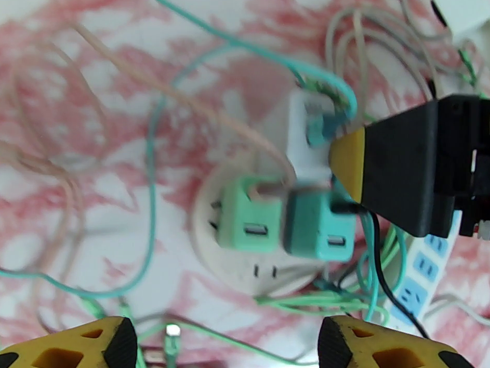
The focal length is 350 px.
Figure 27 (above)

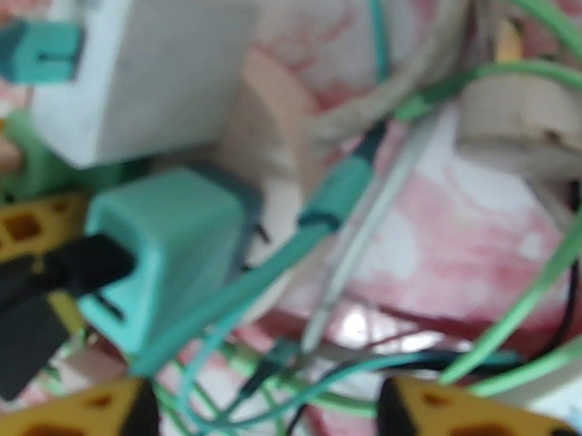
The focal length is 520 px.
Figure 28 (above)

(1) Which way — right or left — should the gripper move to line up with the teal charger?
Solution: Left.
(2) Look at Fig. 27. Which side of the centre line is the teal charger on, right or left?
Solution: Right.
